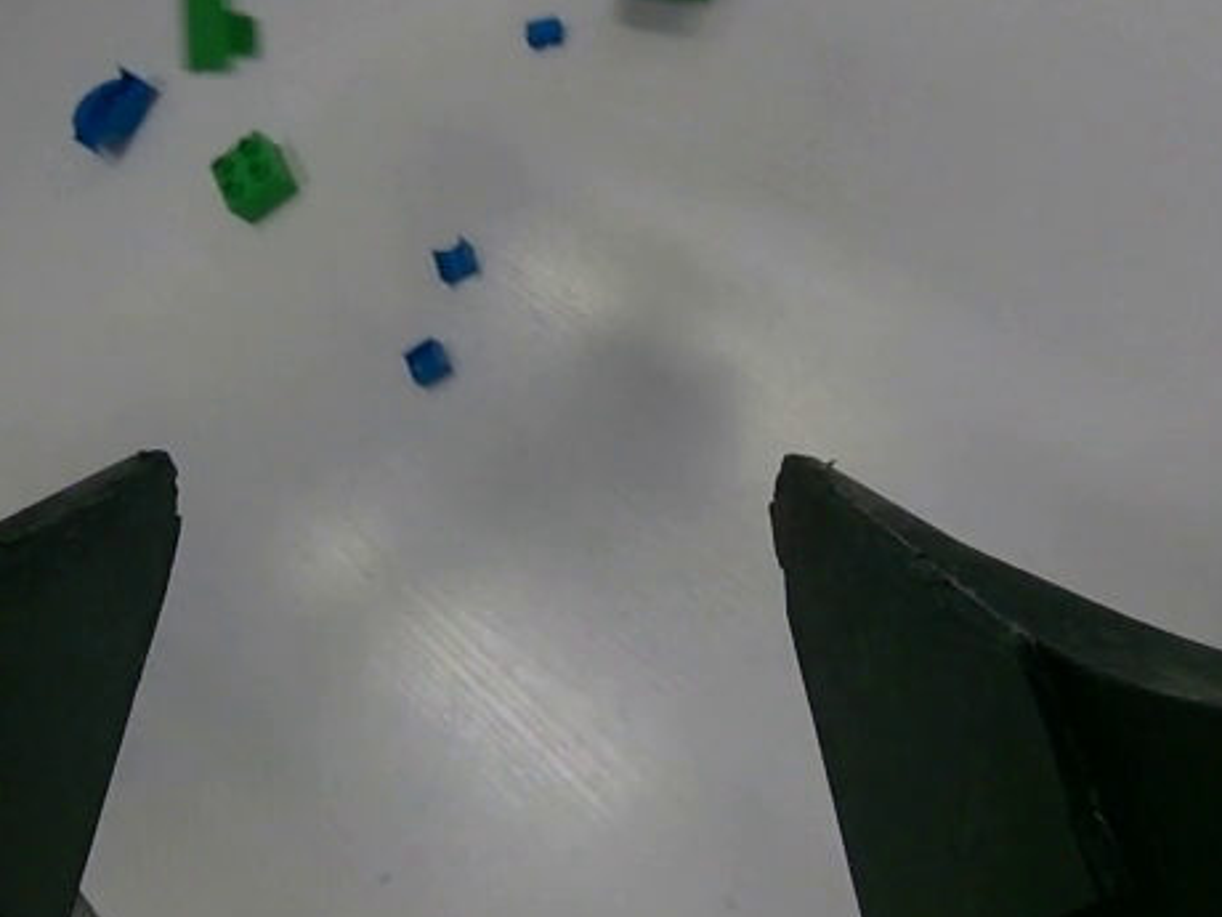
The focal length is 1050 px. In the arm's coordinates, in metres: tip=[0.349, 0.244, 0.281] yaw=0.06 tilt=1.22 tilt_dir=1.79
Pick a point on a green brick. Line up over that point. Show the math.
Green brick: at (253, 176)
Where the gripper would land: (781, 605)
Error right in the image ≈ -0.232 m
Error up in the image ≈ 0.206 m
Image right, in the arm's axes = (cos(yaw), sin(yaw)) = (cos(0.06), sin(0.06)) = (0.998, 0.060)
Image up, in the arm's axes = (-sin(yaw), cos(yaw)) = (-0.060, 0.998)
Move = error right × image right + error up × image up = -0.232 × (0.998, 0.060) + 0.206 × (-0.060, 0.998) = (-0.244, 0.192) m
Target = tip + move = (0.349, 0.244) + (-0.244, 0.192) = (0.105, 0.436) m
Length of the move = √((-0.244)² + 0.192²) = 0.310 m
Lined up to begin with (within 0.02 m)? 0.310 ≥ 0.02, so no
